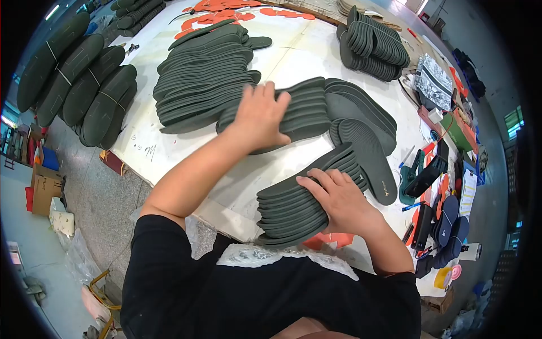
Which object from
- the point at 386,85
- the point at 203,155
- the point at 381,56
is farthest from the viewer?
the point at 386,85

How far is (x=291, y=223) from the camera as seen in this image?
29.8cm

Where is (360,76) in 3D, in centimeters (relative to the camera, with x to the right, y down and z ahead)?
(35.2, -33.7, 49.4)

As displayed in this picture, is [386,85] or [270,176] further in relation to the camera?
[386,85]

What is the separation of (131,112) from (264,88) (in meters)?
0.486

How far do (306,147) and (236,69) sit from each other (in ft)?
0.900

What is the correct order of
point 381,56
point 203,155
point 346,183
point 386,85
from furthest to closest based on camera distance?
point 386,85, point 381,56, point 346,183, point 203,155

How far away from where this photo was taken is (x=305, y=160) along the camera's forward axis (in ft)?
1.382

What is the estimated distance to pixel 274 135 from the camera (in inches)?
12.15

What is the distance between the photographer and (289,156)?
42.3 centimetres

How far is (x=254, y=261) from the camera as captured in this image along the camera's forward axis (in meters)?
0.250

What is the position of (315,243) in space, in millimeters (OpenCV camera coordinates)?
(125, 177, 377)

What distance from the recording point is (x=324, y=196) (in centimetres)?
28.9

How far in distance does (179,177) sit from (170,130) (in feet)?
0.575

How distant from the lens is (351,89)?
16.14 inches

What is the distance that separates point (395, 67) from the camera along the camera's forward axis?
0.419m

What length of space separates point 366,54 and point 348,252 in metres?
0.581

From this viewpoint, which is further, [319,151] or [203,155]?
[319,151]

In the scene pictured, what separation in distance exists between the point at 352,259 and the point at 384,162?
0.267 m

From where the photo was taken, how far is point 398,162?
0.434 m

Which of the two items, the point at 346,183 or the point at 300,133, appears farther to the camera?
the point at 300,133

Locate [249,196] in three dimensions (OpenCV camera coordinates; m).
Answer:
(-0.033, 0.064, 0.399)

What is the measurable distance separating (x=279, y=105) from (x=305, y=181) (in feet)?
0.473
